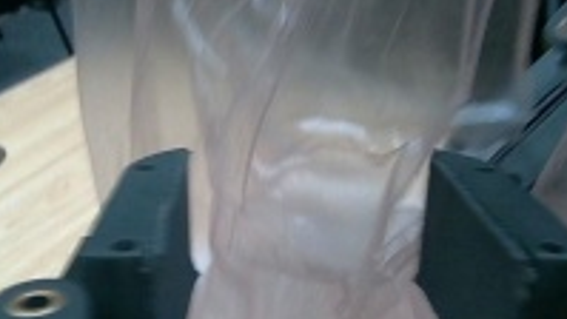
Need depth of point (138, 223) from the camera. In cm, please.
The camera is 8.7 centimeters from point (138, 223).
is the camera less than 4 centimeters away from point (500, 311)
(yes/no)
No.
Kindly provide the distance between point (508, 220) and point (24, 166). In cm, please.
Just about 49.2 centimeters.
